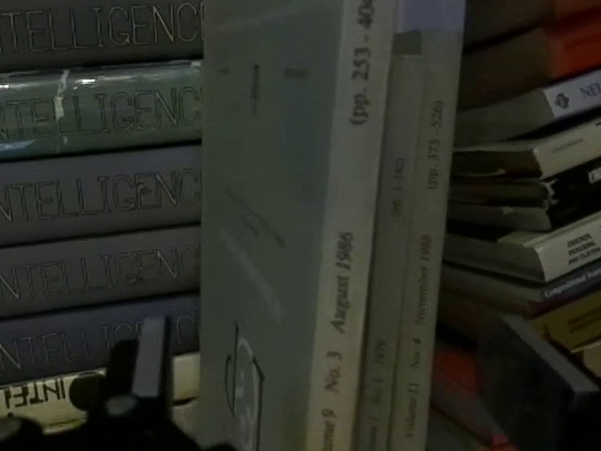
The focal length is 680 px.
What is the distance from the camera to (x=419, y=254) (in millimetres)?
211

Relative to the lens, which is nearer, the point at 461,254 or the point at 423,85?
the point at 423,85

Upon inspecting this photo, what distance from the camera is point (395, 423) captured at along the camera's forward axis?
0.218 metres

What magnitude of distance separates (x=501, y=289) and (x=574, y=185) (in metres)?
0.078

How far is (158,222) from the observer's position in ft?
1.154

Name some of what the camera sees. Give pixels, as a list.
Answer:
- flat book (306,208)

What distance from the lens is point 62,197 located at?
333mm

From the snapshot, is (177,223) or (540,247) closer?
(177,223)

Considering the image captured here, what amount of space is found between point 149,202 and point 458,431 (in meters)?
0.281

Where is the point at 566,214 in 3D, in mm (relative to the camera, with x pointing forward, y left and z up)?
(439, -158, 5)

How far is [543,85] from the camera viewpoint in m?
0.430

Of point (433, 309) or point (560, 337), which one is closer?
point (433, 309)

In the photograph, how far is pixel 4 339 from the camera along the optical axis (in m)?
0.339

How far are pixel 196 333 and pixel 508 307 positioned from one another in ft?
0.683

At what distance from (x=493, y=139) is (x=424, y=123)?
278mm

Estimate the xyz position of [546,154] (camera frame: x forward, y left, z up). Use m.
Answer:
(0.422, -0.140, 0.040)

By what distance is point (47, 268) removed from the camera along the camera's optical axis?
0.339 m

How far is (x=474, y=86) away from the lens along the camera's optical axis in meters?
0.486
